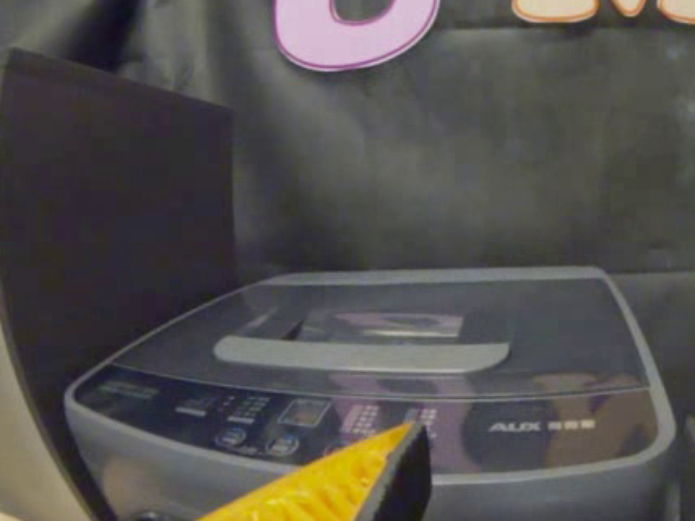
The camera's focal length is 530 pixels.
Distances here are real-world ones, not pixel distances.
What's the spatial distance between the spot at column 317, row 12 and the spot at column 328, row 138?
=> 221 mm
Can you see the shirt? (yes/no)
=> no
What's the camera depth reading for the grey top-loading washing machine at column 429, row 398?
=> 275 mm
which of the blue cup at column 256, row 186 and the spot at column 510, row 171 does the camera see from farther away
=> not visible
